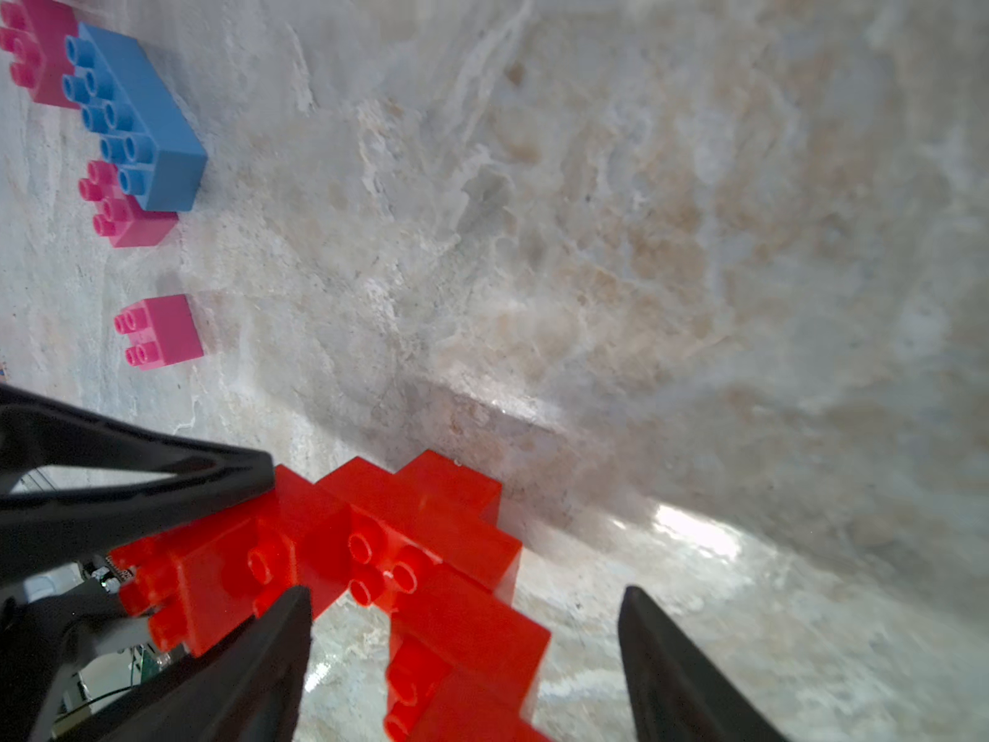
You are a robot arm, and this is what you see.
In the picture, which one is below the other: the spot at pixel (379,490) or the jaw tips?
the jaw tips

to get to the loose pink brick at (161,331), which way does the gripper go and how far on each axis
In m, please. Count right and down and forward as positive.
[-0.155, -0.013, 0.128]

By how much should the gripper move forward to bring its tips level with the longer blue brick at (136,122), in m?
0.125

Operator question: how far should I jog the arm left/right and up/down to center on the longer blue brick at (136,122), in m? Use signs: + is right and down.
[-0.135, -0.097]

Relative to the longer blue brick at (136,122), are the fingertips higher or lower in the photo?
lower

